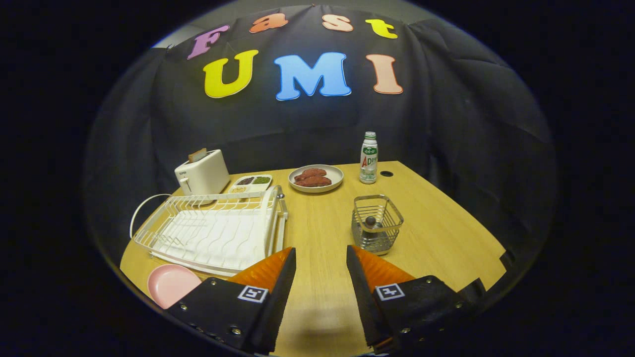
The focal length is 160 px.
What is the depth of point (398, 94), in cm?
65.8
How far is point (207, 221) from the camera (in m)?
0.363
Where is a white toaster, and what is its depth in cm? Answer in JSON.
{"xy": [201, 175], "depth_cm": 43.3}
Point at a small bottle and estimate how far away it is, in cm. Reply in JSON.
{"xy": [369, 147], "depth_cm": 51.3}
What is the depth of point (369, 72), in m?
0.597
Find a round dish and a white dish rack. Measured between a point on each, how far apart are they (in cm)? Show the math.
Round dish: at (334, 172), depth ≈ 65.5 cm
White dish rack: at (212, 237), depth ≈ 31.0 cm
Offset across the image ≈ 37.4 cm
Depth offset = 65.5 - 31.0 = 34.5 cm
Straight-line distance = √(offset across the image² + depth offset²) = √(37.4² + 34.5²) = 50.9 cm
